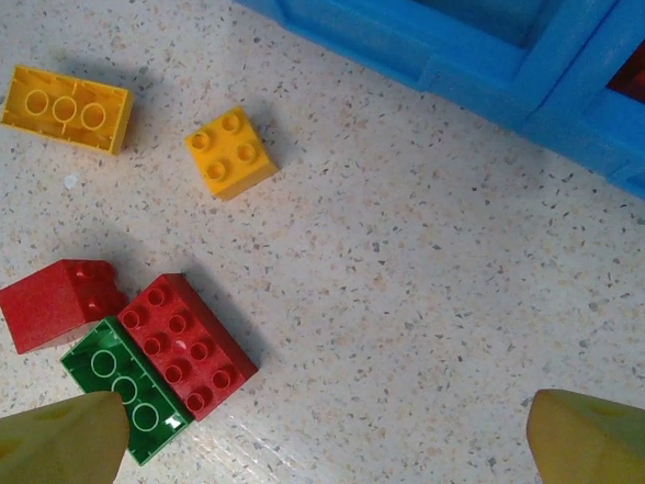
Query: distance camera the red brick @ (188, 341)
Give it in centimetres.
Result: approximately 19.6 cm
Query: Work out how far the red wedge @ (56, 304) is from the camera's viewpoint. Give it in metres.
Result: approximately 0.193 m
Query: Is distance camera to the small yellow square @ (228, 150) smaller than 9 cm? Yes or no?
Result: no
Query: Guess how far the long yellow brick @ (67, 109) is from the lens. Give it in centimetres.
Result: approximately 21.3 cm
